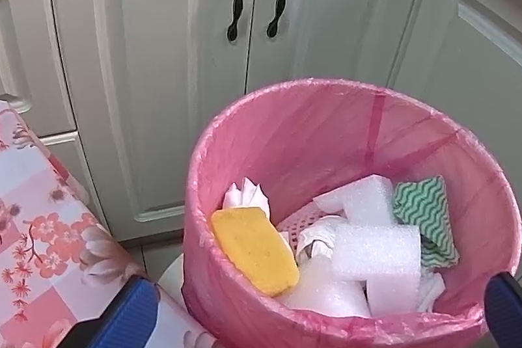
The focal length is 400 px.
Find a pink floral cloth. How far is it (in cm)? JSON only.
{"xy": [6, 222], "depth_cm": 25.5}
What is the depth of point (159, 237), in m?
0.87
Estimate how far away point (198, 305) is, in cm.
26.6
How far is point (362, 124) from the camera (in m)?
0.37
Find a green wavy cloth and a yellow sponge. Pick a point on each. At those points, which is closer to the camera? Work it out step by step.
Green wavy cloth: pixel (418, 204), depth ≈ 33.7 cm
Yellow sponge: pixel (245, 233), depth ≈ 26.9 cm
Depths: 26.9 < 33.7
Closer to the camera: yellow sponge
